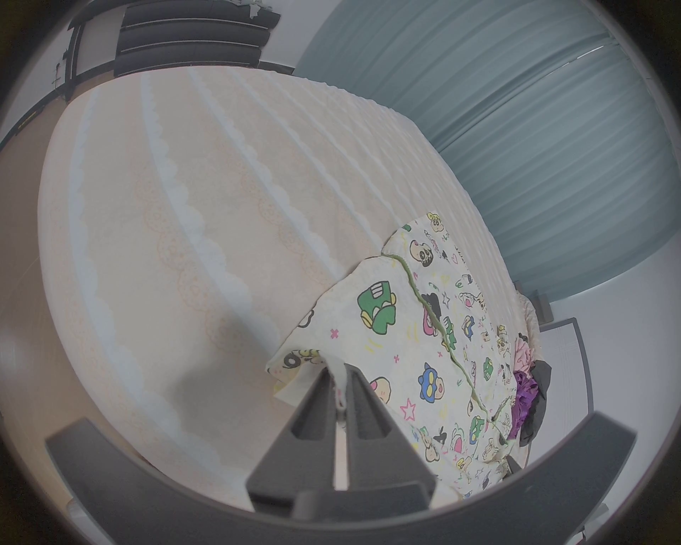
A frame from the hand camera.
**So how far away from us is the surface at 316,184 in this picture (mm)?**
185 millimetres

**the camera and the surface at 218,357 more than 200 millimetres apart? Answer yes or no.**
no

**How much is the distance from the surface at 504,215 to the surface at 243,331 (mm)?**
1698 millimetres

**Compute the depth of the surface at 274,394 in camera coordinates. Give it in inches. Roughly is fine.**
4 inches

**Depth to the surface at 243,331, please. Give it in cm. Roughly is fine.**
10 centimetres

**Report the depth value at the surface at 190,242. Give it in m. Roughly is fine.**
0.10 metres

